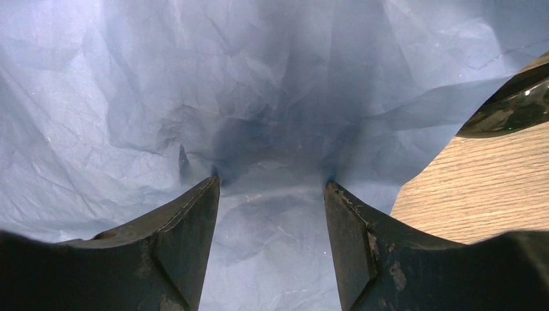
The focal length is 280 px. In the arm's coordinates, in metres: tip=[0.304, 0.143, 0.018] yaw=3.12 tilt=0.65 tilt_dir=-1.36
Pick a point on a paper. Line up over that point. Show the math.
Paper: at (292, 94)
Where the gripper would land: (270, 187)
Gap right in the image ≈ 0.012 m
Gap up in the image ≈ 0.049 m
Image right, in the arm's axes = (cos(yaw), sin(yaw)) = (cos(3.12), sin(3.12)) = (-1.000, 0.022)
Image up, in the arm's axes = (-sin(yaw), cos(yaw)) = (-0.022, -1.000)
Move = gap right × image right + gap up × image up = 0.012 × (-1.000, 0.022) + 0.049 × (-0.022, -1.000) = (-0.013, -0.049) m
Target = tip + move = (0.304, 0.143) + (-0.013, -0.049) = (0.291, 0.094) m
Length of the move = √((-0.013)² + (-0.049)²) = 0.051 m
Already lined up (within 0.02 m)? 0.051 ≥ 0.02, so no
